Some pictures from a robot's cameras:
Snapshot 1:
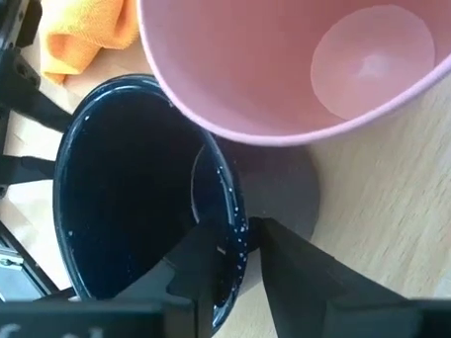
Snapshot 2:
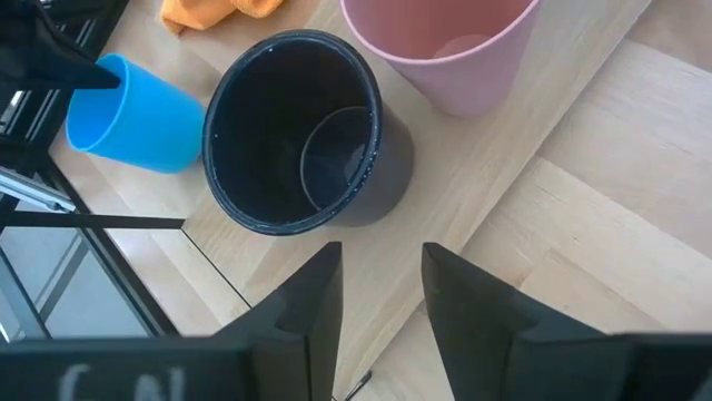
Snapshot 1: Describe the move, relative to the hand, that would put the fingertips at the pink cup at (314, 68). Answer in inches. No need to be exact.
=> right 2, up 2, forward 3
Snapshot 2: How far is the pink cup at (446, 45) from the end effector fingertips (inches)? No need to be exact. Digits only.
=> 7
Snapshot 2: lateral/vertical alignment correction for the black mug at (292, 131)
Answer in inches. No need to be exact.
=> left 2, up 0
